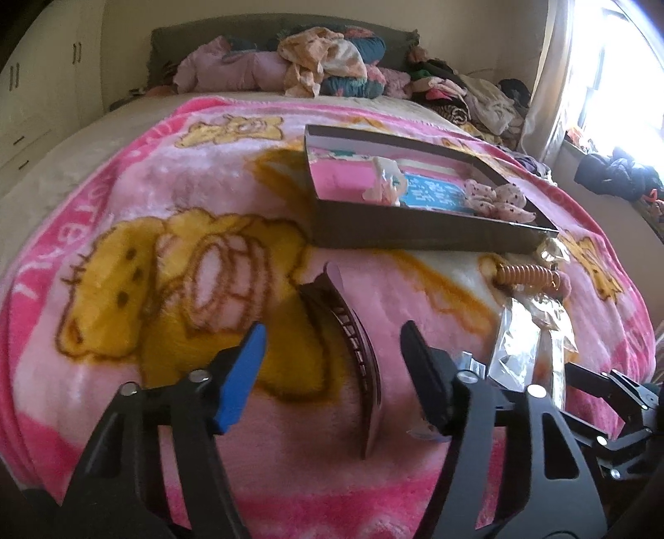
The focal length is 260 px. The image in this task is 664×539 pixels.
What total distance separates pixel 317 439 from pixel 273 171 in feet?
0.861

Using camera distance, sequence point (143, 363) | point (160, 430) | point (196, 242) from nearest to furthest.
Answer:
1. point (160, 430)
2. point (143, 363)
3. point (196, 242)

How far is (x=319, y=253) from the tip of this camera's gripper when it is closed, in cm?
7.1

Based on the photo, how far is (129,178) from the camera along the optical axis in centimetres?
22.8

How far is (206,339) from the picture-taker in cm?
12.1

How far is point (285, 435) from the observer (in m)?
0.099

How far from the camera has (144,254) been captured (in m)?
0.157

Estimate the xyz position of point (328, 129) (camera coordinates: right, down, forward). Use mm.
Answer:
(-4, -196, 336)

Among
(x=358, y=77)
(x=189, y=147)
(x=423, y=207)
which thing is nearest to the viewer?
(x=423, y=207)

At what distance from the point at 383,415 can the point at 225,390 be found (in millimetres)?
83

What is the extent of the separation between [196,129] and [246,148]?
0.680 feet

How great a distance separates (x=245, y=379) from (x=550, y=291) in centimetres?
25.4

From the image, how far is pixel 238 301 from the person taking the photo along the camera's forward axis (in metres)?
0.143

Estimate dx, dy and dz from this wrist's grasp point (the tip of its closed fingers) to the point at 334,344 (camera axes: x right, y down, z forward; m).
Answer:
(0.002, 0.010, 0.006)

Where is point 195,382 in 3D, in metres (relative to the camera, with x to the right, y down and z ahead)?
(-0.043, 0.038, 0.067)

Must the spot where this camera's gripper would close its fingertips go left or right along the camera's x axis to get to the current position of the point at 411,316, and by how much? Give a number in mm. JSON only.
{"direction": "right", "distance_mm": 52}

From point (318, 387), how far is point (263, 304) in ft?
0.191

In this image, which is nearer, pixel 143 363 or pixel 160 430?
pixel 160 430

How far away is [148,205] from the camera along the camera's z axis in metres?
0.206

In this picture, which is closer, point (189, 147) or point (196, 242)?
point (196, 242)

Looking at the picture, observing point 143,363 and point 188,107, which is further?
point 188,107

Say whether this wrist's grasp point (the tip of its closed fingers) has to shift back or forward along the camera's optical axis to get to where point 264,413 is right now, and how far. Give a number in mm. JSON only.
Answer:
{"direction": "back", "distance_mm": 26}

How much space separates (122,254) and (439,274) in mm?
255

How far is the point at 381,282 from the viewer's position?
175 millimetres

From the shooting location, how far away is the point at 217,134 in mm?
388

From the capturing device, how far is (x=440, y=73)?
1.303 meters

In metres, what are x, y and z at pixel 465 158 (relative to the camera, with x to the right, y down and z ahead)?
(0.236, -0.187, 0.380)
